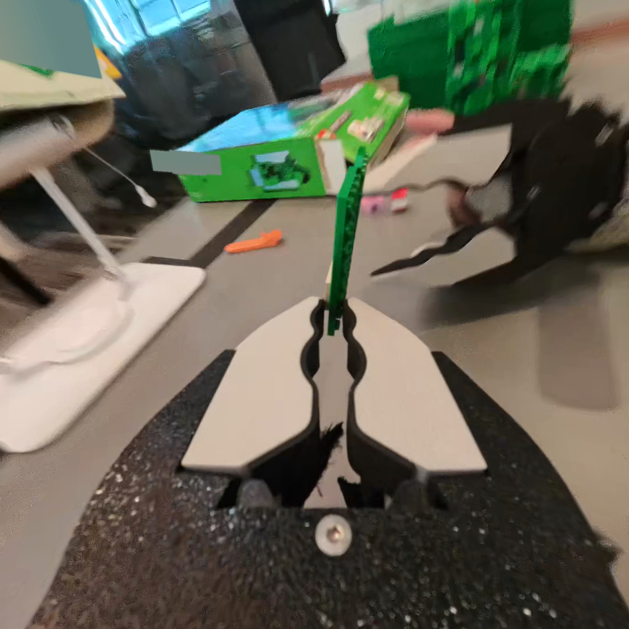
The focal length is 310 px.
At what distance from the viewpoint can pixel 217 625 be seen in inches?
1.57

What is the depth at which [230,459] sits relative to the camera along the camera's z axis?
65 mm

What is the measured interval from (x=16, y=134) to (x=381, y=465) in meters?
0.338

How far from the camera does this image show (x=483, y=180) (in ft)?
0.582

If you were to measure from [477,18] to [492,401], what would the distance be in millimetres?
409

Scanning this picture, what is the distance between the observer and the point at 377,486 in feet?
0.236

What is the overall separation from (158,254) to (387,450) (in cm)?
45.8

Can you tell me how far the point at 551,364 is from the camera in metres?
0.180

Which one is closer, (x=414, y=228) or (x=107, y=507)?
(x=107, y=507)

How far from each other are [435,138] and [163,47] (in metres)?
4.588

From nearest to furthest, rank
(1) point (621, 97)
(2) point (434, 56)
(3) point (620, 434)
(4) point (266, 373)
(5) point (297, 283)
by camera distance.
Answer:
(4) point (266, 373), (3) point (620, 434), (5) point (297, 283), (1) point (621, 97), (2) point (434, 56)

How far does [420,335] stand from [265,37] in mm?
1605

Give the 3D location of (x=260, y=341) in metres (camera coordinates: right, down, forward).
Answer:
(-0.017, 0.009, 0.100)

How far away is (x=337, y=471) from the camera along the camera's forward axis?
173 mm

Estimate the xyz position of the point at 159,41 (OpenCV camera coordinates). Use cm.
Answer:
(-165.7, -291.1, 347.9)

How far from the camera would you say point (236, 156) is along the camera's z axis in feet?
1.445

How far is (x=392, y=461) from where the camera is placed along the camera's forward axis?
0.210ft

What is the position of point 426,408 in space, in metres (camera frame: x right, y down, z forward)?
(0.028, 0.024, 0.074)

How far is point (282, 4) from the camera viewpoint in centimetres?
133.4

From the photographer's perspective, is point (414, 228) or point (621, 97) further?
point (621, 97)

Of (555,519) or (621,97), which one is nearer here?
(555,519)

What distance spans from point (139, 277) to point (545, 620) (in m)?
0.446

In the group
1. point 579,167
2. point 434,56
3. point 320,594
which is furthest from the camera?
point 434,56
